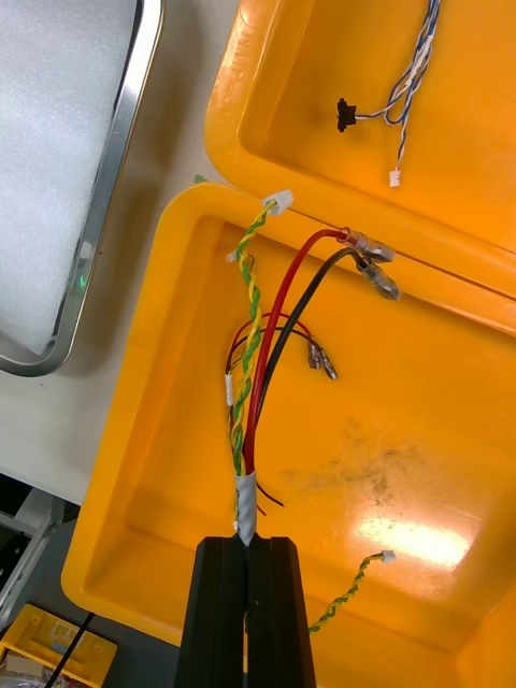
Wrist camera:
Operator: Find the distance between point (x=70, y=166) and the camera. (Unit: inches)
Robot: roughly 10.1 in
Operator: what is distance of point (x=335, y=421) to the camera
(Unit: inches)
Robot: roughly 11.6 in
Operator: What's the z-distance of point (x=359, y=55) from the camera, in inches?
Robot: roughly 8.7 in
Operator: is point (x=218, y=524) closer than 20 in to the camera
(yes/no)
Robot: yes
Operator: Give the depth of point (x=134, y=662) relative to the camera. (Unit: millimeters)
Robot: roughly 1773 mm
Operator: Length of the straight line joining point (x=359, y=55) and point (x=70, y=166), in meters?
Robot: roughly 0.176 m
